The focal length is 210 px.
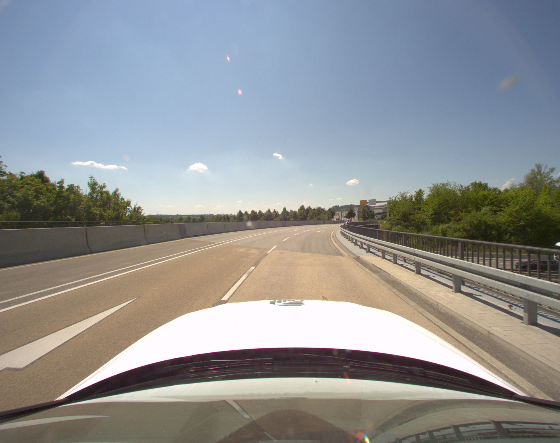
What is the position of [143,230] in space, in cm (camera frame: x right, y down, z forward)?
(-879, 65, 1310)

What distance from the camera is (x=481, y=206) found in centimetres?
4701

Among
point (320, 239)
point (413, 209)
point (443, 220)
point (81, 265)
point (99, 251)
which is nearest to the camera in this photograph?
point (81, 265)

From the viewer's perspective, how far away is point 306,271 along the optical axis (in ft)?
21.2

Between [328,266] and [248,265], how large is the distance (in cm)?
275

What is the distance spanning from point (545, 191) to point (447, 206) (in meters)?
17.0

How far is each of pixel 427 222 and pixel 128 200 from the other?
58927 millimetres

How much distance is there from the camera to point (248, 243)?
14010 mm

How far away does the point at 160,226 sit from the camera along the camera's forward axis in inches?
579

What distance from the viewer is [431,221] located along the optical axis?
49.9m

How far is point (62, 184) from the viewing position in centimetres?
1459

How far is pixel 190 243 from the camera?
1399 centimetres

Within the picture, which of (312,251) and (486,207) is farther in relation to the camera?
(486,207)

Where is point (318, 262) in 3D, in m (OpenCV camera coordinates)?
(1.28, 1.55, 7.81)

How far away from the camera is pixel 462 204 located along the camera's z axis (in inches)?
1903

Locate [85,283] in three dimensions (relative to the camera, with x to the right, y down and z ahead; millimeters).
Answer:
(-4810, 1505, 5066)

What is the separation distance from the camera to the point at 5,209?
41.5 ft

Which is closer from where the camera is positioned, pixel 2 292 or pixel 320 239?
pixel 2 292

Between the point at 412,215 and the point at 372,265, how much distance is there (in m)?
55.8

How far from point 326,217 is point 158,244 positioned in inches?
2774

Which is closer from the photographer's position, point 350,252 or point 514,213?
point 350,252

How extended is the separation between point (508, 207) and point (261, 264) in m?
53.6

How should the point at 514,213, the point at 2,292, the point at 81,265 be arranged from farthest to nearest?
the point at 514,213 → the point at 81,265 → the point at 2,292
